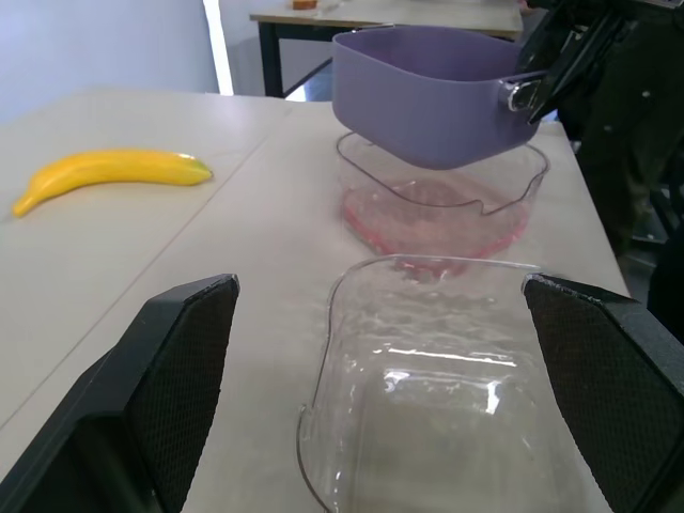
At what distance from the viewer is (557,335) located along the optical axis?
86 mm

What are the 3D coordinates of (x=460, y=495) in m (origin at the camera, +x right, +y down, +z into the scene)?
(0.059, 0.121, 0.209)

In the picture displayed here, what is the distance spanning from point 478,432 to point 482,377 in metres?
0.038

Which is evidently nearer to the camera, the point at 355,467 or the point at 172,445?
the point at 172,445

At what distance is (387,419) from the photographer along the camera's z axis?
9.48 inches

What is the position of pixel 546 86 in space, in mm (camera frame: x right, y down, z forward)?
(128, -106, 260)

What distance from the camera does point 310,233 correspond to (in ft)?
1.245

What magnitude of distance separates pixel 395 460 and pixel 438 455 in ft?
0.077

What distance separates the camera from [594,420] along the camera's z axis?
0.244ft

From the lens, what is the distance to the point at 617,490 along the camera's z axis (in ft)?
0.220

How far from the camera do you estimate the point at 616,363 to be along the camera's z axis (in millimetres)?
68

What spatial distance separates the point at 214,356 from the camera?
0.271ft

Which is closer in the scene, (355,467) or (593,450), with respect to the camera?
(593,450)

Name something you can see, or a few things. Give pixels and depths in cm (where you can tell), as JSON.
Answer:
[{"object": "purple perforated plastic colander", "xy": [426, 100], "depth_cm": 26.3}, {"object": "basin", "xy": [426, 208], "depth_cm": 29.8}, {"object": "long yellow banana", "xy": [108, 169], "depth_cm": 44.2}, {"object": "clear square plastic bowl", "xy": [426, 374]}]

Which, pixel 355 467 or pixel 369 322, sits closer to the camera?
pixel 355 467

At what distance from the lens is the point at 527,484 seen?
0.213 metres

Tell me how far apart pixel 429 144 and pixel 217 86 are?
45.67 inches

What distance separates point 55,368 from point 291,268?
0.570 feet
